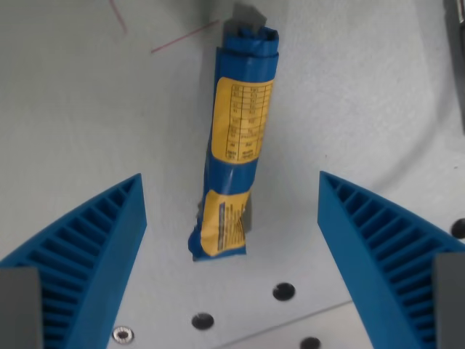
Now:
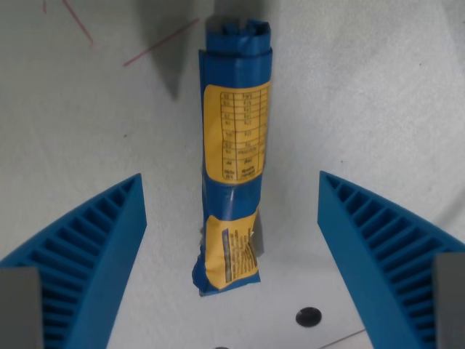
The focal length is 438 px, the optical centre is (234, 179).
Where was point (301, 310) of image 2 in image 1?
[278, 286]
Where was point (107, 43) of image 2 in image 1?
[138, 33]
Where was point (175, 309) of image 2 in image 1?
[167, 274]
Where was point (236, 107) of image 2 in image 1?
[244, 98]
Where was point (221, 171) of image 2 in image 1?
[225, 151]
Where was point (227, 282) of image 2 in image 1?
[218, 250]
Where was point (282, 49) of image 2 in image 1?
[286, 54]
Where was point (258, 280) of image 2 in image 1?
[244, 252]
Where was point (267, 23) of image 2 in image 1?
[276, 31]
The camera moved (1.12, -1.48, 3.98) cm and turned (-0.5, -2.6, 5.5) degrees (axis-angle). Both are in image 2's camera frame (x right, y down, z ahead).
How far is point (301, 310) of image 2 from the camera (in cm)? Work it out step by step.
Same point in image 1: (278, 286)
Lens distortion: small
Without the rotation = (278, 286) rotated by (0.5, 2.6, -5.5) degrees = (308, 277)
Parallax in y = 277 − 310 = -33 px
Pixels from centre = 277 − 179 = 98 px
Depth = (focal length × move down − pixels from centre × move ahead) ÷ parallax = (438 × (-1.48) − 98 × 3.98) ÷ (-33) = (-648.24 − 390.04) ÷ (-33) = -1038.28 ÷ (-33) = 31.5 cm
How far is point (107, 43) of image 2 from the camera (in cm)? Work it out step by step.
Same point in image 1: (138, 33)
Lens distortion: small
Without the rotation = (138, 33) rotated by (0.5, 2.6, -5.5) degrees = (145, 39)
Parallax in x = 145 − 107 = 38 px
Pixels from centre = 145 − 234 = -89 px
Depth = (focal length × move right − pixels from centre × move ahead) ÷ parallax = (438 × 1.12 − (-89) × 3.98) ÷ 38 = (490.56 − (-354.22)) ÷ 38 = 844.78 ÷ 38 = 22.2 cm
